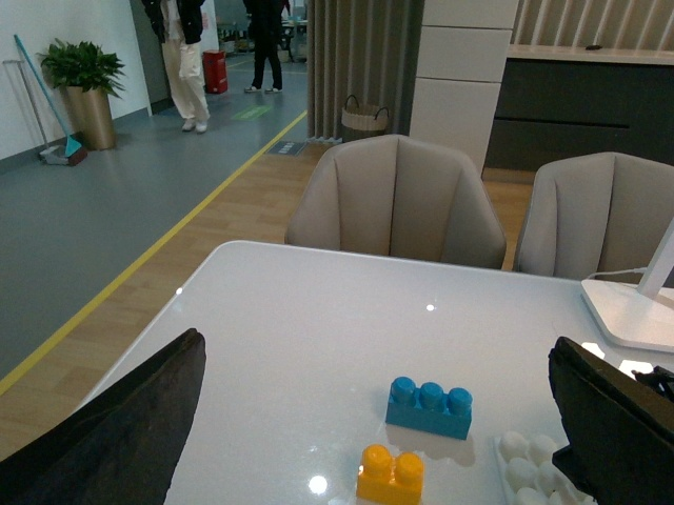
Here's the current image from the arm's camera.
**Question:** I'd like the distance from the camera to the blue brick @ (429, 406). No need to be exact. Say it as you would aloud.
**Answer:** forty-six centimetres

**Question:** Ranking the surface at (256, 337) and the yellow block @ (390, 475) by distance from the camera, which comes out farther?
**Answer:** the surface at (256, 337)

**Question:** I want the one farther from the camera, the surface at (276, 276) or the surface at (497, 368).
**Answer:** the surface at (276, 276)

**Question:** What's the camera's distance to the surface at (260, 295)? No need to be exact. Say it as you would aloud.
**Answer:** seventy-three centimetres

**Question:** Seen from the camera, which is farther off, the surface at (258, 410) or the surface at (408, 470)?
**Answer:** the surface at (258, 410)

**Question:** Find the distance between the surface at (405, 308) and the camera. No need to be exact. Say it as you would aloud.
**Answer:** seventy-one centimetres

